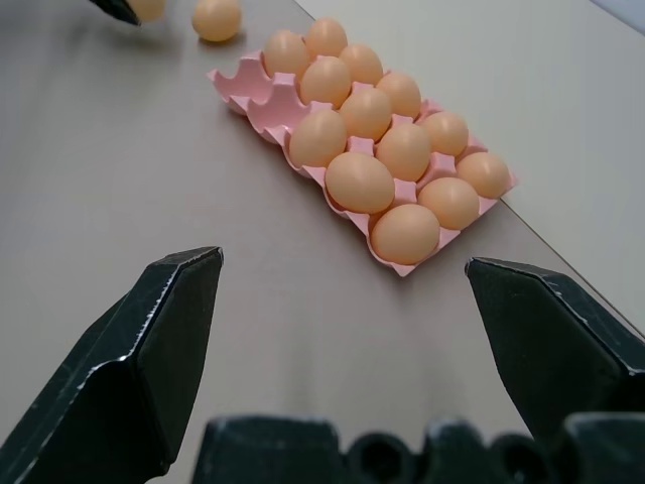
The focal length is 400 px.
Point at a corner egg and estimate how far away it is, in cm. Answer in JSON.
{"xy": [450, 199], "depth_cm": 27.0}
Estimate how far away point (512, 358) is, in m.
0.08
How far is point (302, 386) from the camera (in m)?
0.23
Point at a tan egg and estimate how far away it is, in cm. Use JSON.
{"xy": [318, 138], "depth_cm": 27.9}
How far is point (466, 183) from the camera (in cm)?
27.7
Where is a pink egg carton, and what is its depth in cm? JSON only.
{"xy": [269, 101], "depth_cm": 32.4}
